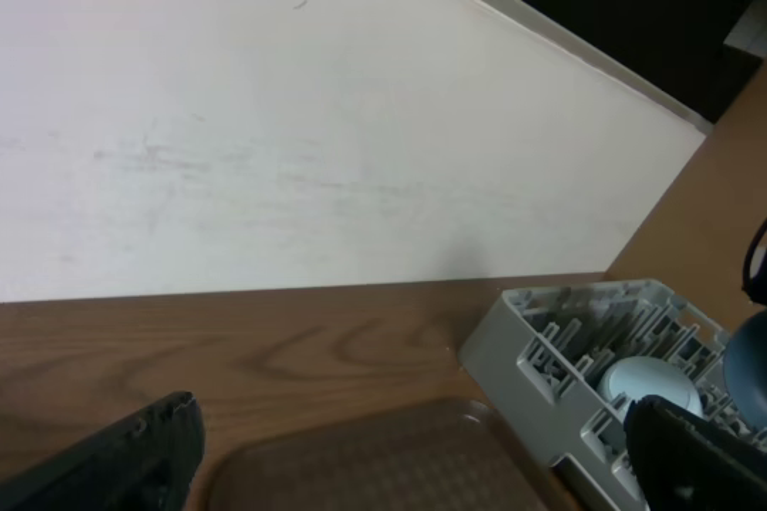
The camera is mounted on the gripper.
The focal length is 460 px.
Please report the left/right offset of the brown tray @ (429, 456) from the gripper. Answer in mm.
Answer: 13 millimetres right.
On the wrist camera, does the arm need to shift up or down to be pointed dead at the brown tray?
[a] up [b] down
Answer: b
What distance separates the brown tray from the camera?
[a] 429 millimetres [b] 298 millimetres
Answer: a
